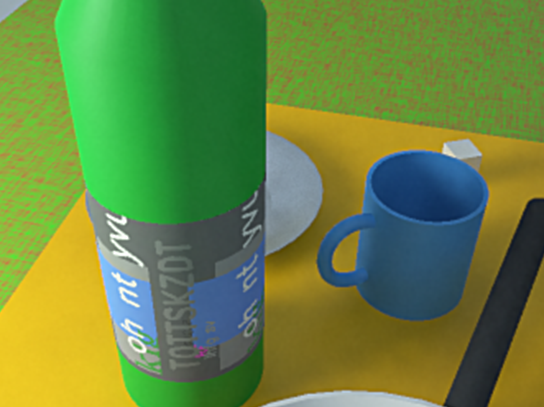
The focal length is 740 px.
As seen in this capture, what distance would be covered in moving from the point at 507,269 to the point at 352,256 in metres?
0.128

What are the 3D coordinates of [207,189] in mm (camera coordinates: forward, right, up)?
(325, -28, 6)

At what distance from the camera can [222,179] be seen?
0.326m

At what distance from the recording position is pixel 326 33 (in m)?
0.816

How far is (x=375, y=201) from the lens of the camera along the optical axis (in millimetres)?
458

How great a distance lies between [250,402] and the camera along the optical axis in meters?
0.442

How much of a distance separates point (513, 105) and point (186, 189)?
1.570 feet

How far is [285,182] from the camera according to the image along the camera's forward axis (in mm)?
593

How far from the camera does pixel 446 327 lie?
0.491m

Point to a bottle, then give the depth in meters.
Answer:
(171, 135), 0.302 meters

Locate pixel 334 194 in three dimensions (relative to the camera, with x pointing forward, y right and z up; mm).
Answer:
(599, 50, 7)

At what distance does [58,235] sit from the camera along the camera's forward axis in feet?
1.824

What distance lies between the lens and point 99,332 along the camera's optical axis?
48.4 cm

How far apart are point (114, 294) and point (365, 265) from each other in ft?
0.594

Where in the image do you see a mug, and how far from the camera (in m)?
(410, 250), 0.457 m
